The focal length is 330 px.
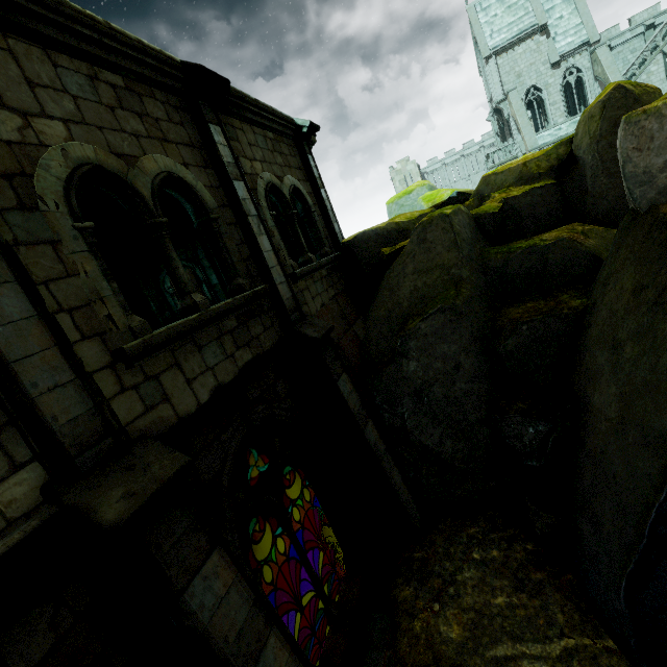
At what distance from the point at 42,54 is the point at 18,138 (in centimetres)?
111

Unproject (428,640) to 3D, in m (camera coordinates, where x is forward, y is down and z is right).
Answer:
(5.09, 4.68, 1.45)

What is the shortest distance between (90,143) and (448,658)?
26.2 ft

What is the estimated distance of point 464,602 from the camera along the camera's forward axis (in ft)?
17.5

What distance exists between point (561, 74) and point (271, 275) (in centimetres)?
4128

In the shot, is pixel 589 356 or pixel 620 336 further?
pixel 589 356

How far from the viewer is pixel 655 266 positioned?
4148 mm

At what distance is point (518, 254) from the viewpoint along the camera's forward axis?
6625 mm

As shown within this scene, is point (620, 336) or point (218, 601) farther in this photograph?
point (620, 336)

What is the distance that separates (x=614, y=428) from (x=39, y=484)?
6.22 meters

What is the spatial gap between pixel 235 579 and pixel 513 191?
31.2 feet

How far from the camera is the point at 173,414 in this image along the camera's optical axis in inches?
140

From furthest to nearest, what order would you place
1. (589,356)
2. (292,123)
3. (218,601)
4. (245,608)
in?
(292,123)
(589,356)
(245,608)
(218,601)

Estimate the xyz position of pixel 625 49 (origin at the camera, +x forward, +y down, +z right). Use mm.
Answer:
(31578, -26891, 27680)

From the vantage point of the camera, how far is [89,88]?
3.66 metres

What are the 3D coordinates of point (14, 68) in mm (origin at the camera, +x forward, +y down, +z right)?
(3031, -2411, -2903)

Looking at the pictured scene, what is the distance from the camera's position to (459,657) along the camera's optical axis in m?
4.75

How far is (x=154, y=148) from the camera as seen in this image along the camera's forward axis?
168 inches

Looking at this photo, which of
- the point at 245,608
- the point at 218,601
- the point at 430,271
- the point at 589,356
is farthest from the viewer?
the point at 430,271

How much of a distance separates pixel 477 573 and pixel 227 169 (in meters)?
7.86

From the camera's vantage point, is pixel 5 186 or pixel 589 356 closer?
pixel 5 186

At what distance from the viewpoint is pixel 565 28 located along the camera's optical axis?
30.6 metres

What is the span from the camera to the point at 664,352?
144 inches
